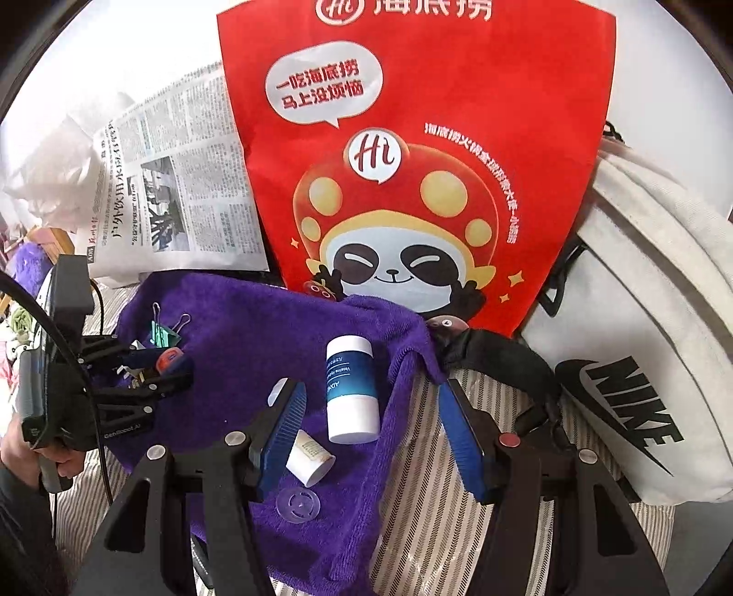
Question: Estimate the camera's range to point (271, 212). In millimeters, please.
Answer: 203

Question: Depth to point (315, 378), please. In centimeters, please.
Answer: 22.2

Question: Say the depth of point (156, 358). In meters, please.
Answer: 0.213

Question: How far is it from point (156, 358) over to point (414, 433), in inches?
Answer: 9.8

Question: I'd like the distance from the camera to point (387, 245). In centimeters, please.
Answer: 19.0

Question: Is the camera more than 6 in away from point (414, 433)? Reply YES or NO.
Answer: YES

